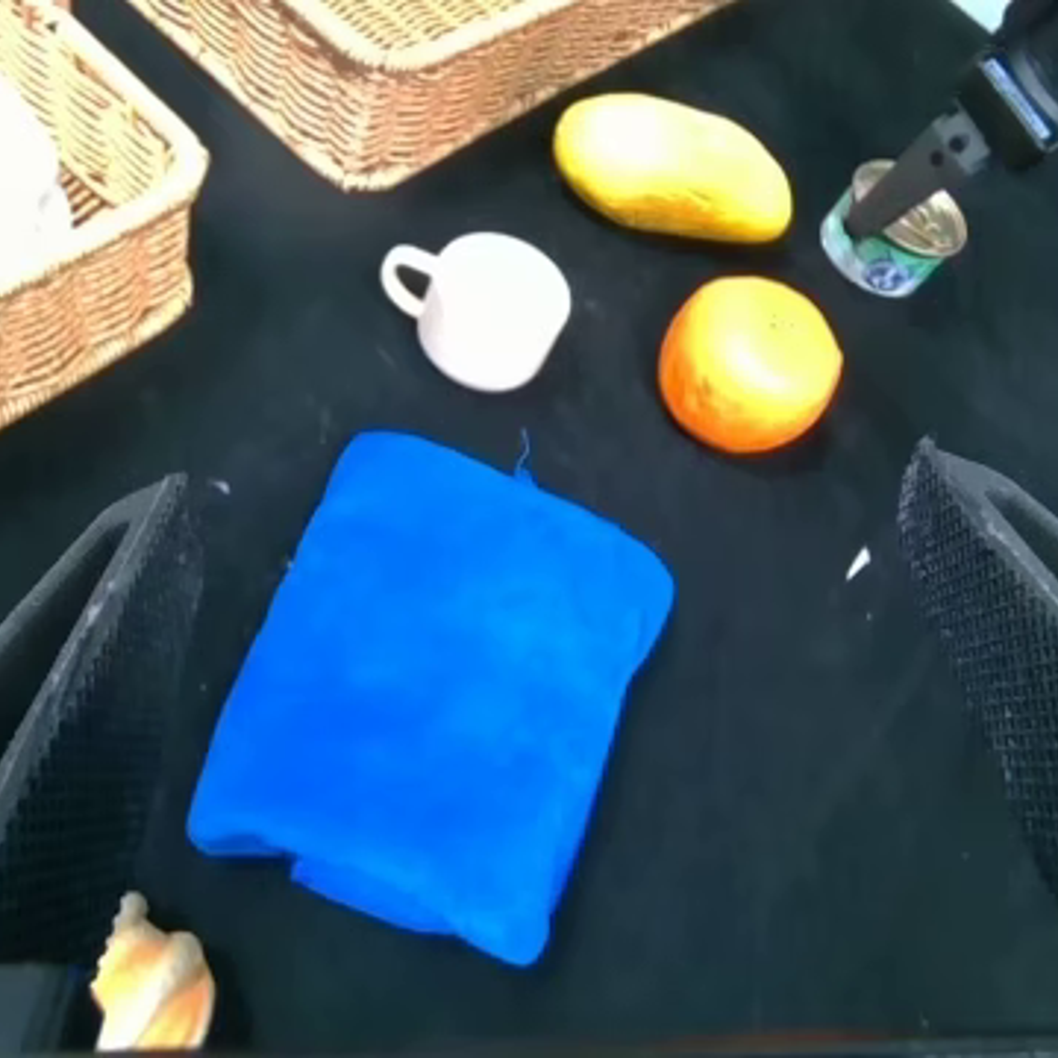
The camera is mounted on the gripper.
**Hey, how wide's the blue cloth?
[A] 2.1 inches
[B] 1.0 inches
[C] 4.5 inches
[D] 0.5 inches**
[C] 4.5 inches

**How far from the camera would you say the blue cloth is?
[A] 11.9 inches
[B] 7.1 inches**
[A] 11.9 inches

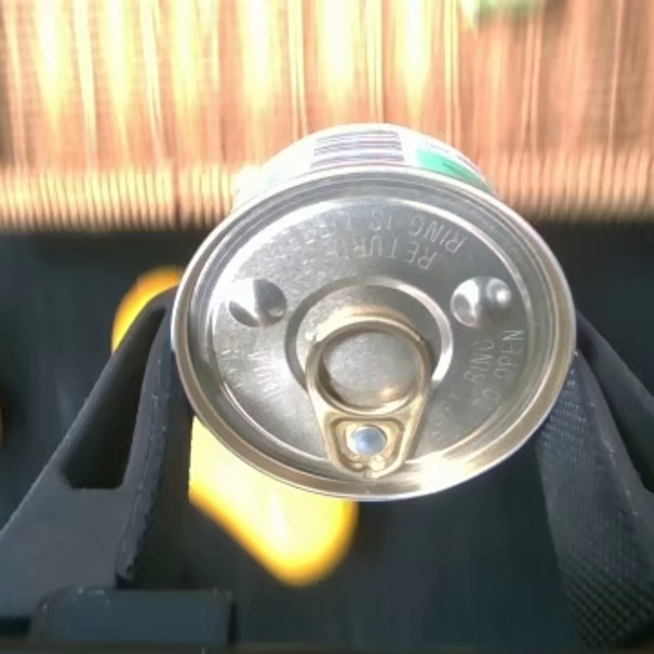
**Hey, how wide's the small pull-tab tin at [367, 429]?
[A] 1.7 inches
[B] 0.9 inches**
[B] 0.9 inches

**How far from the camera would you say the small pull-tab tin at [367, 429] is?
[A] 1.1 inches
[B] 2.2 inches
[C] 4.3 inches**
[C] 4.3 inches

